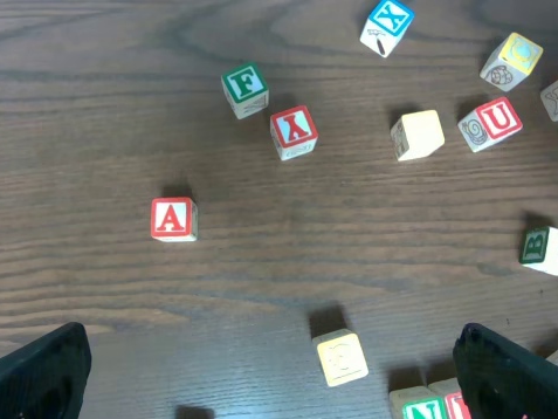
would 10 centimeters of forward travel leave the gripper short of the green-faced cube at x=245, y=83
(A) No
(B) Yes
B

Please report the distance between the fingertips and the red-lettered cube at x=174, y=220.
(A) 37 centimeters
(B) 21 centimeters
B

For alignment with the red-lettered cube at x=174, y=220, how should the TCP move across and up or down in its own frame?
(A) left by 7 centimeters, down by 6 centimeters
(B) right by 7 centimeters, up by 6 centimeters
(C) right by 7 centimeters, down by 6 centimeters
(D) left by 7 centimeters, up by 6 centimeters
A

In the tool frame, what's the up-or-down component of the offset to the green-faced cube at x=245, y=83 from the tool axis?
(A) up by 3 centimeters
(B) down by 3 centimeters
A

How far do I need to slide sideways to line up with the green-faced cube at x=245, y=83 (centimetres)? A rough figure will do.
Left by 2 centimeters.

